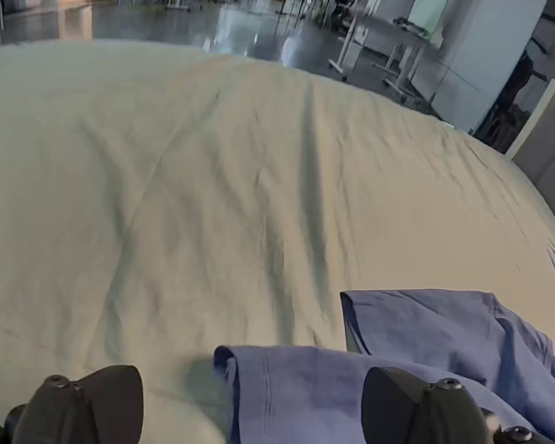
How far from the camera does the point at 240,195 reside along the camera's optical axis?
0.922 ft

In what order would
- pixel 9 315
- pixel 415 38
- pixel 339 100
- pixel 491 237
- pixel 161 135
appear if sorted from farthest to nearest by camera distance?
pixel 415 38 > pixel 339 100 > pixel 491 237 > pixel 161 135 > pixel 9 315

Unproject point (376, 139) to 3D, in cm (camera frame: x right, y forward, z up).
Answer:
(18.0, 49.0, 15.0)

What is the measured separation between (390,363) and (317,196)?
7.39 inches

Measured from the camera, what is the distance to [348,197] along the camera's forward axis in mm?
332

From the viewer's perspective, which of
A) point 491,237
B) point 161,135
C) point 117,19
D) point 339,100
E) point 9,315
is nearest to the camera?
point 9,315

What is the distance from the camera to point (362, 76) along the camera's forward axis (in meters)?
3.060

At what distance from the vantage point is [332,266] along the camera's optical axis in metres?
0.251

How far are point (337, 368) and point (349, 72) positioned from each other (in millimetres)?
3459

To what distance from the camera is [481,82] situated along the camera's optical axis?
6.936 feet

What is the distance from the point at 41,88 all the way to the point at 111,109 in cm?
19.2

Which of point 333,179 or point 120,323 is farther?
point 333,179

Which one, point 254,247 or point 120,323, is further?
point 254,247

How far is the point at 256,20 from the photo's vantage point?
4.247 m

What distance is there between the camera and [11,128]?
0.857 feet

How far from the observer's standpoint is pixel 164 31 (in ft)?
8.791

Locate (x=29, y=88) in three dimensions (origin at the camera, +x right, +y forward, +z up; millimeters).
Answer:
(-426, 341, 247)

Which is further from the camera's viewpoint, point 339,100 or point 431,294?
point 339,100

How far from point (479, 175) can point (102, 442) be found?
30.16 inches

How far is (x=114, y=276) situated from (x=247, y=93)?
39.5cm

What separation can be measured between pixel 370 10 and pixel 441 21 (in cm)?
241.1

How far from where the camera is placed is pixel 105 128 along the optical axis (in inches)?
11.95

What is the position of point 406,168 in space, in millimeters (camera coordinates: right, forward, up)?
(216, 447, 91)
